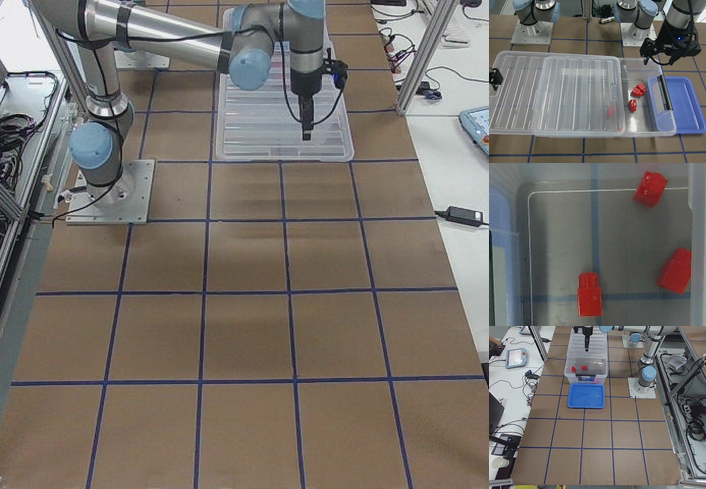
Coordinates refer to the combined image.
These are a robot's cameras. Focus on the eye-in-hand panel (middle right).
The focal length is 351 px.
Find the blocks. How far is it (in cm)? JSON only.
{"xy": [589, 294], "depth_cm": 45.6}
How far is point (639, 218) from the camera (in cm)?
48.2
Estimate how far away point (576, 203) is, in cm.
48.4
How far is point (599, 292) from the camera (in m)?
0.457
